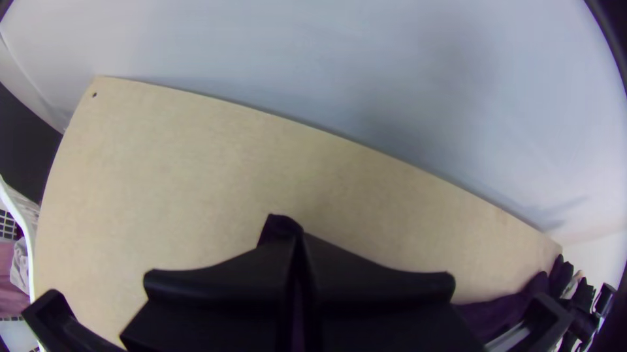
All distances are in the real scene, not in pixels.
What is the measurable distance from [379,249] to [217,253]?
0.138 metres

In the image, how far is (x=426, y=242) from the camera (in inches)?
7.73

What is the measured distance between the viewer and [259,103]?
212mm

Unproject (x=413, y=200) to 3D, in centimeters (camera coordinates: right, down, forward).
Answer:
(11.6, 2.0, 20.4)

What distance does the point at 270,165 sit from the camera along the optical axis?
0.613 ft

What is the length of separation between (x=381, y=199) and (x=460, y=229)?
11.9 centimetres

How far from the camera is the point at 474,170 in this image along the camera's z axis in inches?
9.02

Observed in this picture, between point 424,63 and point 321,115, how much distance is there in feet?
0.362

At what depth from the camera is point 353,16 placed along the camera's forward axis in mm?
109

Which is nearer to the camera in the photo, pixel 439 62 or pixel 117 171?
pixel 439 62

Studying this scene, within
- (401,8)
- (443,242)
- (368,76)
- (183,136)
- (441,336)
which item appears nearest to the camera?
(441,336)

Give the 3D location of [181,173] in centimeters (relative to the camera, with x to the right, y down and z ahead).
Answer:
(-9.8, -0.6, 17.2)

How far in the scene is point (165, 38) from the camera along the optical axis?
0.138 meters

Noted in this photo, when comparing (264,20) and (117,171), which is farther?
(117,171)

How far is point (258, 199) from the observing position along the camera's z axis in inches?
7.02

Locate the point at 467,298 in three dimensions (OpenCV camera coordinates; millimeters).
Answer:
(211, 148, 190)

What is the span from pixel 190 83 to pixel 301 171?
143 mm

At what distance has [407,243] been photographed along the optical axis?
192mm

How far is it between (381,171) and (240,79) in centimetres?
15.7

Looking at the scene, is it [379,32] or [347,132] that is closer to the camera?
[379,32]

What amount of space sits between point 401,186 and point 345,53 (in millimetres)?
135

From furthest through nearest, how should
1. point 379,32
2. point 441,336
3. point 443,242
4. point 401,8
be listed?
point 443,242, point 379,32, point 401,8, point 441,336

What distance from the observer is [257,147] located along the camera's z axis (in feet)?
0.619
